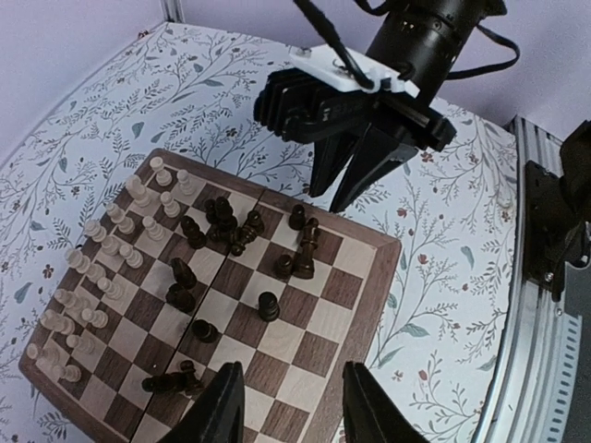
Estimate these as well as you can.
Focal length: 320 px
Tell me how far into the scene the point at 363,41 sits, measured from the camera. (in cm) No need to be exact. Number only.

46

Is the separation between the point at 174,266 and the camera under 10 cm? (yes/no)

No

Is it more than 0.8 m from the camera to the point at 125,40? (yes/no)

No

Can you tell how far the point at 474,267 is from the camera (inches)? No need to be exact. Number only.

12

